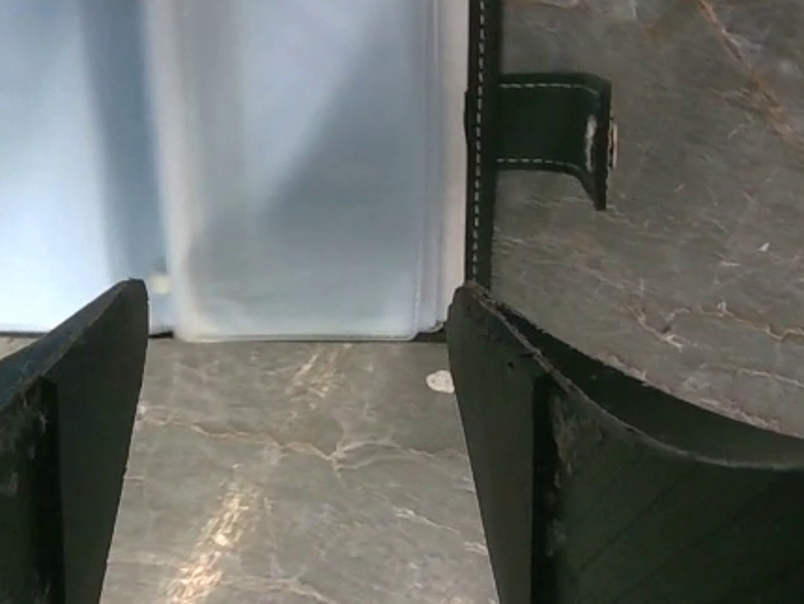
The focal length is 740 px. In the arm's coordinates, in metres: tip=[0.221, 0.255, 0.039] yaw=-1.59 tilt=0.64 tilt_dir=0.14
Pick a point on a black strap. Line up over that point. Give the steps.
Black strap: pixel (556, 126)
Going straight down, the gripper lands at: (305, 268)
Offset right in the image ≈ 0.055 m
Offset up in the image ≈ 0.033 m
Image right, in the arm's axes = (cos(yaw), sin(yaw)) = (cos(-1.59), sin(-1.59)) = (-0.019, -1.000)
Image up, in the arm's axes = (-sin(yaw), cos(yaw)) = (1.000, -0.019)
Move = offset right × image right + offset up × image up = 0.055 × (-0.019, -1.000) + 0.033 × (1.000, -0.019) = (0.032, -0.056) m
Goal = tip + move = (0.221, 0.255) + (0.032, -0.056) = (0.253, 0.199) m
Length of the move = √(0.032² + (-0.056)²) = 0.064 m
Lined up before the move (within 0.02 m)? 0.064 ≥ 0.02, so no
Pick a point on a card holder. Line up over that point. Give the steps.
Card holder: pixel (227, 98)
Going straight down, the gripper lands at: (305, 268)
Offset right in the image ≈ -0.017 m
Offset up in the image ≈ 0.040 m
Image right, in the arm's axes = (cos(yaw), sin(yaw)) = (cos(-1.59), sin(-1.59)) = (-0.019, -1.000)
Image up, in the arm's axes = (-sin(yaw), cos(yaw)) = (1.000, -0.019)
Move = offset right × image right + offset up × image up = -0.017 × (-0.019, -1.000) + 0.040 × (1.000, -0.019) = (0.040, 0.016) m
Goal = tip + move = (0.221, 0.255) + (0.040, 0.016) = (0.261, 0.271) m
Length of the move = √(0.040² + 0.016²) = 0.043 m
Lined up before the move (within 0.02 m)? 0.043 ≥ 0.02, so no
